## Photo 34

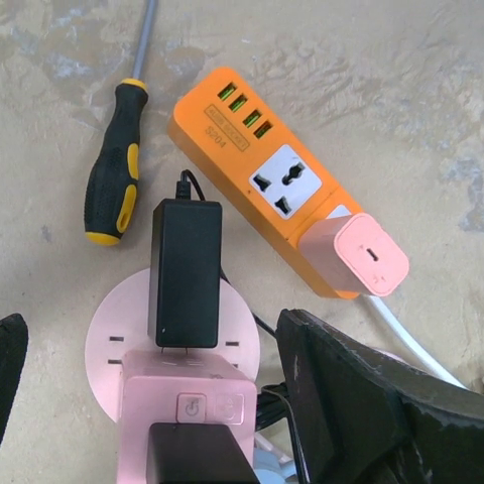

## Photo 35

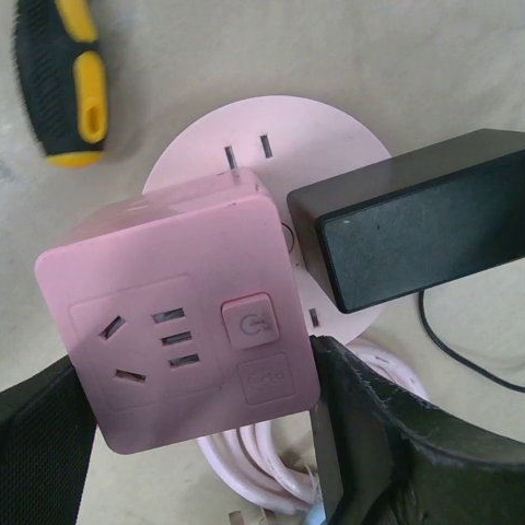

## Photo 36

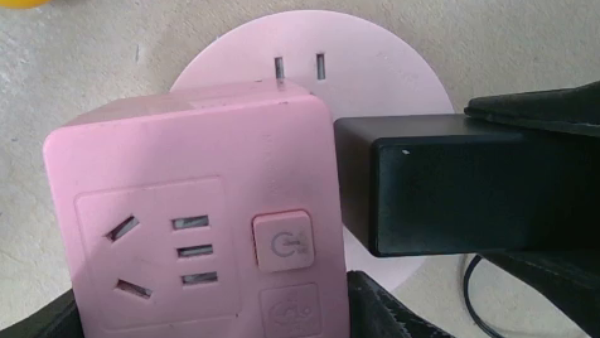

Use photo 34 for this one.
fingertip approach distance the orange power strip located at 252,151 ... 13.1 centimetres
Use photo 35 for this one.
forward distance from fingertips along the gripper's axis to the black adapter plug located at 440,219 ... 1.1 centimetres
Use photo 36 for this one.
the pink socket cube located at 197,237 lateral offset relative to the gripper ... 0.5 centimetres to the left
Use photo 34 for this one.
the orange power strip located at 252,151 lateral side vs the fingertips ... right
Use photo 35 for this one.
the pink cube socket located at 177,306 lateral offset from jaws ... 0.6 centimetres to the left
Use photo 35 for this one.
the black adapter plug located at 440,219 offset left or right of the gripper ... 6.2 centimetres to the right
